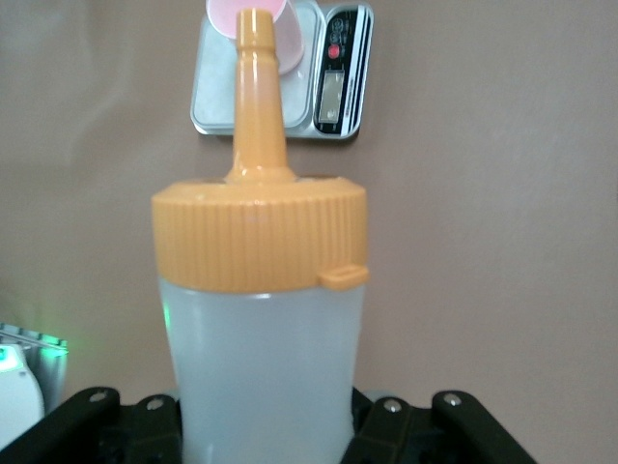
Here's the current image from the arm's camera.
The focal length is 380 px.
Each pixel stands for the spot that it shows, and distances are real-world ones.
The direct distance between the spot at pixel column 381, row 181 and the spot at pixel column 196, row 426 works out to 33.3 centimetres.
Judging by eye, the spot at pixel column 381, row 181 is 39.4 centimetres from the camera.
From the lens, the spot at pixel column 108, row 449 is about 9.5 centimetres away.
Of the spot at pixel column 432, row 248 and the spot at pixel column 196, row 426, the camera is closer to the spot at pixel column 196, row 426.
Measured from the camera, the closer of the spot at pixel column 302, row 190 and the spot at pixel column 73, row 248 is the spot at pixel column 302, row 190.
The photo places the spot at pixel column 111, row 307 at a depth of 49.0 centimetres.
